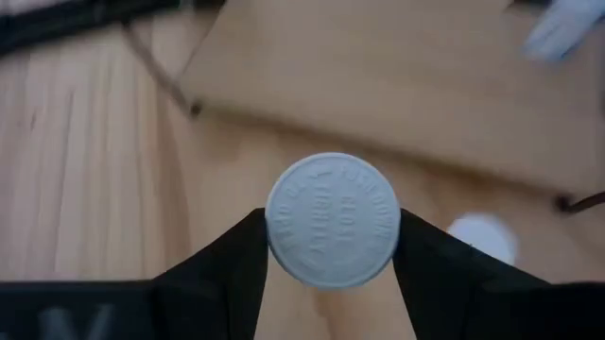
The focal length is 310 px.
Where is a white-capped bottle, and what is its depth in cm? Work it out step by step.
Pixel: (333, 219)
Endpoints: (332, 152), (332, 288)
Apparent size = 288 - 152 = 136 px
Physical size ≈ 4.3 cm
Distance from the camera = focal length × physical size / apparent size = 310 × 4.3 / 136 = 9.8 cm
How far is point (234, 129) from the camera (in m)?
0.355
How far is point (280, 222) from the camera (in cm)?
9.8
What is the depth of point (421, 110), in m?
0.286
